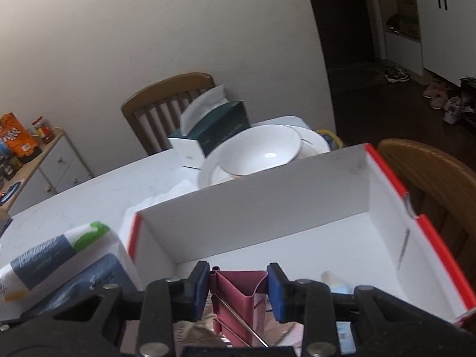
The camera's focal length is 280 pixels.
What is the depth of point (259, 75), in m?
1.16
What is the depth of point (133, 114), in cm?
117.2
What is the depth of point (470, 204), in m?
0.29
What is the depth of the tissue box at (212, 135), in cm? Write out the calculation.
True span ≈ 16.0 cm
Endpoints: (178, 154), (247, 116)
Span in the image = sqrt((247 - 178)^2 + (154 - 116)^2) = 79 px
Depth = focal length * true span / span in the image = 280 * 16.0 / 79 = 56.7 cm
